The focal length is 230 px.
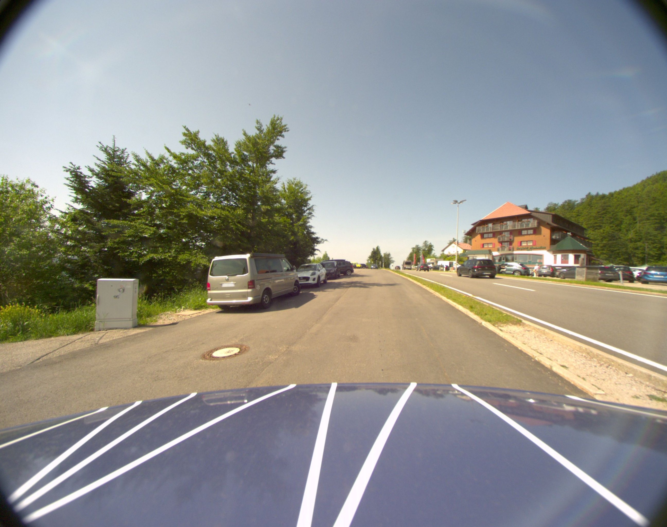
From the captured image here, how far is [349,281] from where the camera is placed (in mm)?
17936

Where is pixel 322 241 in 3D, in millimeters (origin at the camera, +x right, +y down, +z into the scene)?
(-1293, -2602, 24562)

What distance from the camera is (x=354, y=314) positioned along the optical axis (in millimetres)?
7478

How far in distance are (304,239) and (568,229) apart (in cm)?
7490

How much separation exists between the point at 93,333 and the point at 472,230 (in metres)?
81.5

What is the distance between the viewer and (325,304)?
370 inches

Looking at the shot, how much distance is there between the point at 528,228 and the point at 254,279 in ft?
246

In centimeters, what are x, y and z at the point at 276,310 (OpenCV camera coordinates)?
(-214, 162, 856)

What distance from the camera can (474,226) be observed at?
229ft

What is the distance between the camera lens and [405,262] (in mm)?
62279

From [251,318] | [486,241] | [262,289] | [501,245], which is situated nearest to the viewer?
[251,318]

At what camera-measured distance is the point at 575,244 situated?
52.7 metres

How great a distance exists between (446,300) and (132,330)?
10161 millimetres

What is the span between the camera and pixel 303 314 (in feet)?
25.3

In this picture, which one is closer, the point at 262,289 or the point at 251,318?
the point at 251,318

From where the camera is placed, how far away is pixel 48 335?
5665 millimetres

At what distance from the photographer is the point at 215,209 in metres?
11.5

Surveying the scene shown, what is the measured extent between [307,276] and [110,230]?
962 cm

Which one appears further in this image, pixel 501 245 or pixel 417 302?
pixel 501 245

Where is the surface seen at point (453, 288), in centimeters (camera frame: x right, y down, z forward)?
(659, 123, 1297)

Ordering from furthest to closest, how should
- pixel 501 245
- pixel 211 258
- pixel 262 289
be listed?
pixel 501 245 → pixel 211 258 → pixel 262 289

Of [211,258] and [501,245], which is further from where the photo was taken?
[501,245]

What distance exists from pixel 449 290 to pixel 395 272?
64.8 ft
